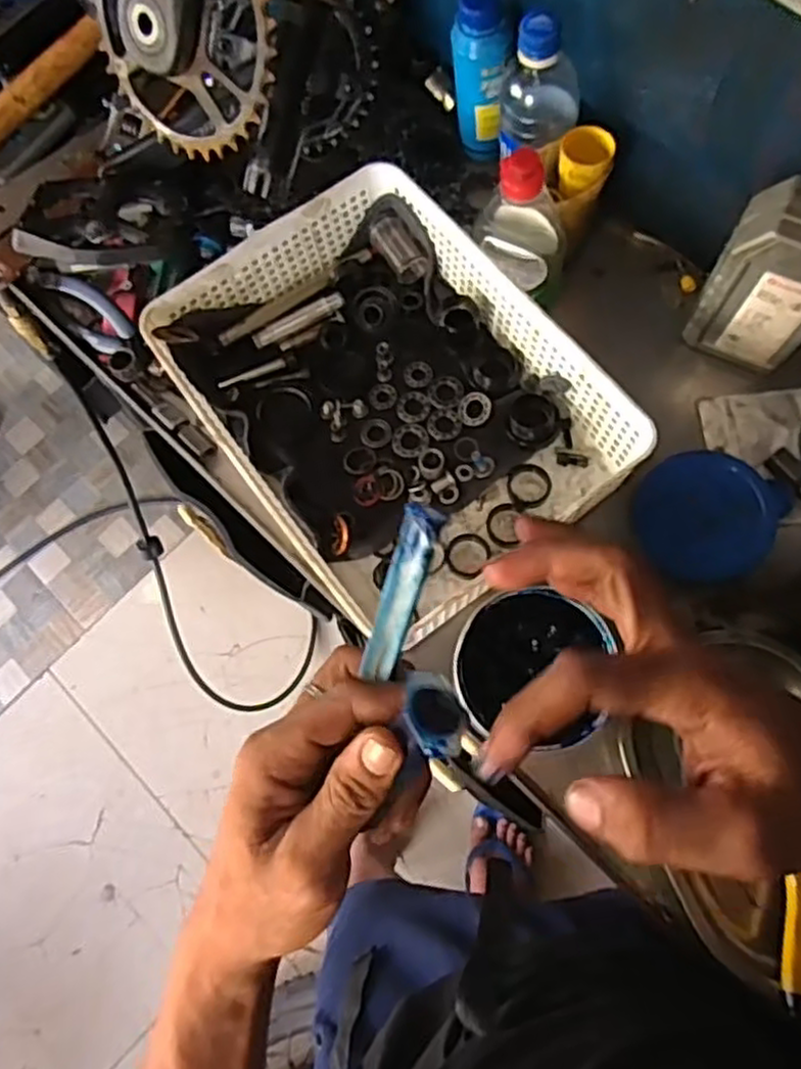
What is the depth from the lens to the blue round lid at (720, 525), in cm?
56.6
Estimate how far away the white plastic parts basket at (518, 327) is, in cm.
58.1
